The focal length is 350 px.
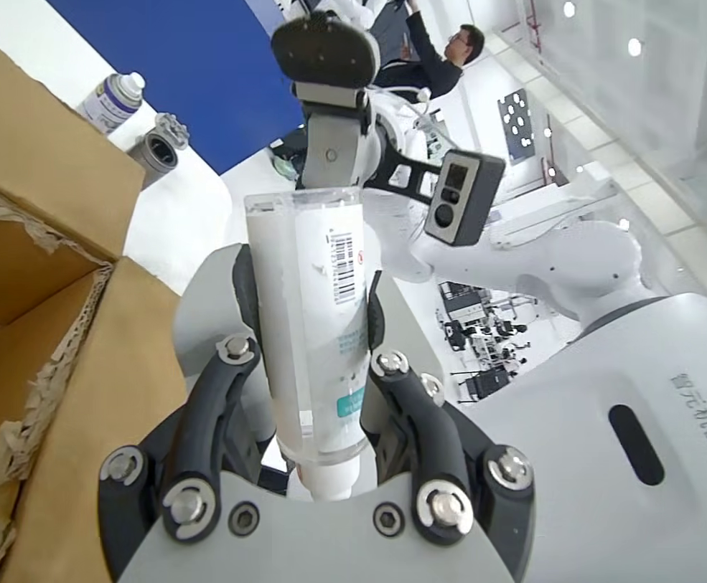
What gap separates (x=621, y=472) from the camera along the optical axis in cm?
31.4

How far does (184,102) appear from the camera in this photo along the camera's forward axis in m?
0.886

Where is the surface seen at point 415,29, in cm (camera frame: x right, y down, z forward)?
(41.7, -174.2, 223.4)

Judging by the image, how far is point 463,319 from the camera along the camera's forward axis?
582.0cm

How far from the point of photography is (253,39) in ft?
2.594

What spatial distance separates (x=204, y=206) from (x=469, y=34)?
2.578 meters

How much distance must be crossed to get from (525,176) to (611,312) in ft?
24.758

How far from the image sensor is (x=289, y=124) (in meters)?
0.978

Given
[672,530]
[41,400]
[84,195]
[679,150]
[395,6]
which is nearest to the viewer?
[41,400]

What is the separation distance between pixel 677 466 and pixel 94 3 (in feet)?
4.053

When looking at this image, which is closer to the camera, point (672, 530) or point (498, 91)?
point (672, 530)

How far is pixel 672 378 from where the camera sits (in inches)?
12.42

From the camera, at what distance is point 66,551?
0.137 metres

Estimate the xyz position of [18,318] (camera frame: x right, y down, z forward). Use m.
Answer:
(-0.274, 0.023, 0.246)

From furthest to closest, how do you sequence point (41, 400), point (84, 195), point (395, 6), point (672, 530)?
1. point (395, 6)
2. point (672, 530)
3. point (84, 195)
4. point (41, 400)

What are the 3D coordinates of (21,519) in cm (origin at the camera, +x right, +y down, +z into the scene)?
(-14.2, 10.0, 12.7)

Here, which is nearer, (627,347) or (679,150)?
(627,347)

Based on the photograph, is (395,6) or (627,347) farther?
(395,6)

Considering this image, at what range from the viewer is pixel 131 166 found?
0.270 m

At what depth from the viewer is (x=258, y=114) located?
0.942 metres

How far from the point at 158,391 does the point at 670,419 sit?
1.320ft

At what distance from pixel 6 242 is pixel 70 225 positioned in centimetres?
4.3

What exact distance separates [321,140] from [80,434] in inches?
8.98
